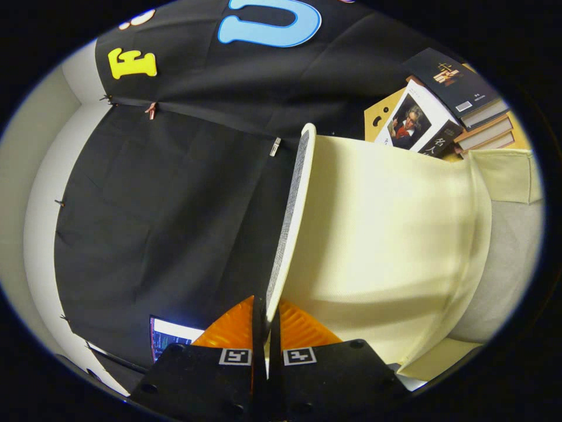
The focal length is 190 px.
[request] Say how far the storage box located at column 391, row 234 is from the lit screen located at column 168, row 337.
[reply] 34.3 inches
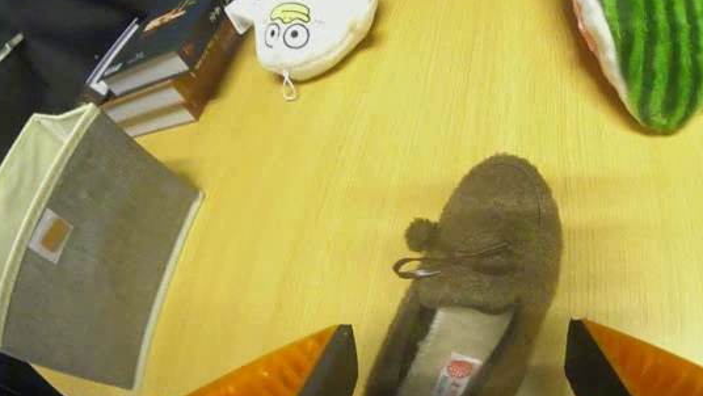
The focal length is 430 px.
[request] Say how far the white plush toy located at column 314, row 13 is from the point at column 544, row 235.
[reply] 14.7 inches
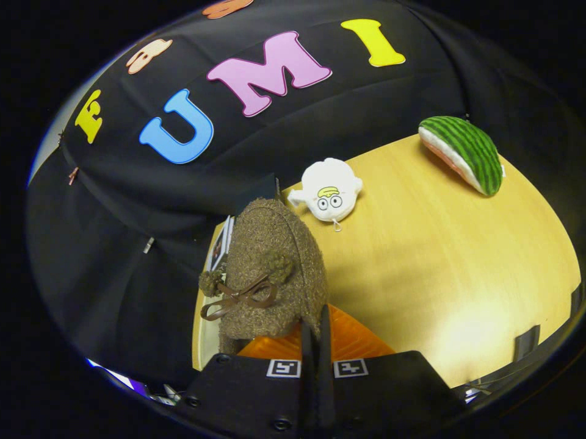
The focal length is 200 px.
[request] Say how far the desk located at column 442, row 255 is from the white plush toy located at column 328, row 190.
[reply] 12.3 inches
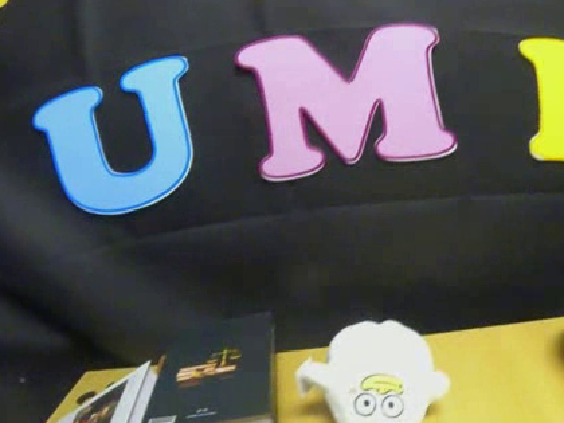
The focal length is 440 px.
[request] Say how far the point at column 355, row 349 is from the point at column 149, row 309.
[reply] 19.9 inches
